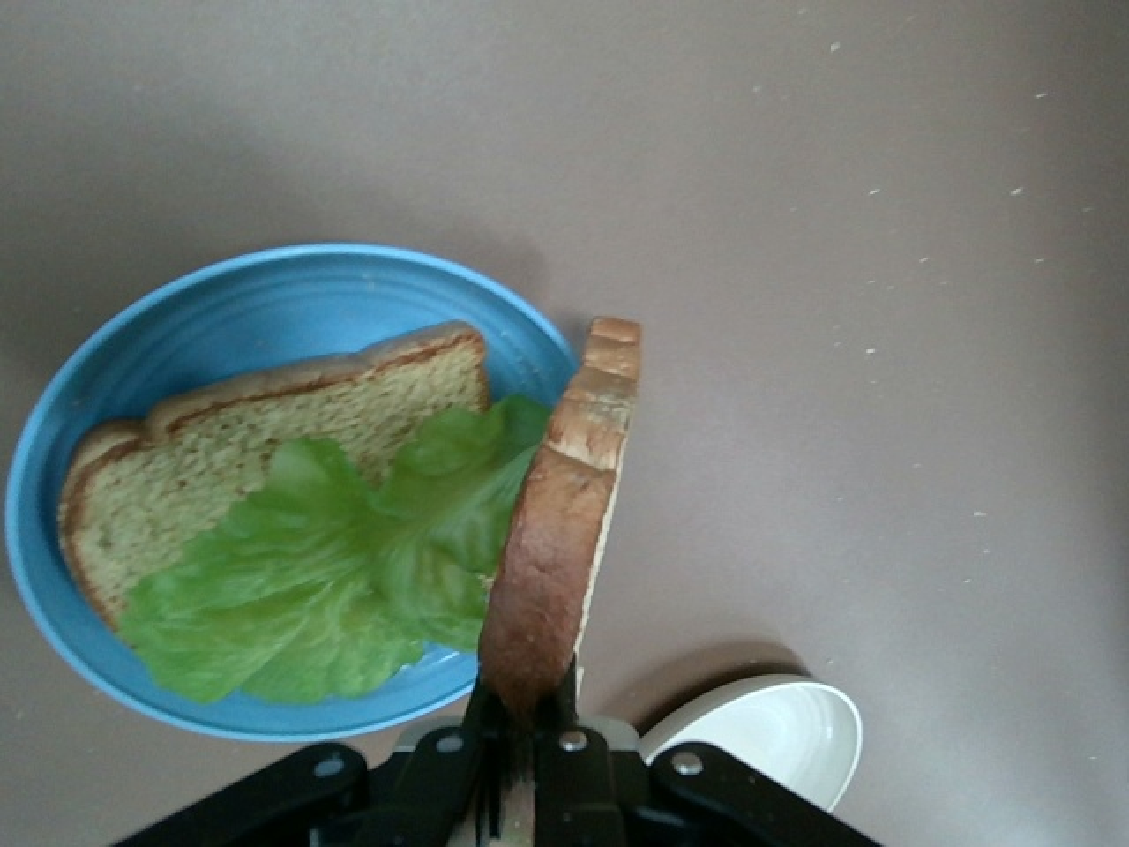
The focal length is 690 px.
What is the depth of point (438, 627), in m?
0.189
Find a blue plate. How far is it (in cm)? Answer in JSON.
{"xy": [272, 307], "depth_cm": 22.0}
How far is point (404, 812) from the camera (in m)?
0.092
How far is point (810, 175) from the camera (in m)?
0.287
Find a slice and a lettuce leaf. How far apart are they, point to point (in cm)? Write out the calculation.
Slice: pixel (154, 480), depth ≈ 21.4 cm
Lettuce leaf: pixel (327, 577), depth ≈ 21.6 cm
Difference in the image plane ≈ 6.3 cm
Depth difference = 21.6 - 21.4 = 0.2 cm
Distance = √(difference in the image plane² + depth difference²) = √(6.3² + 0.2²) = 6.3 cm
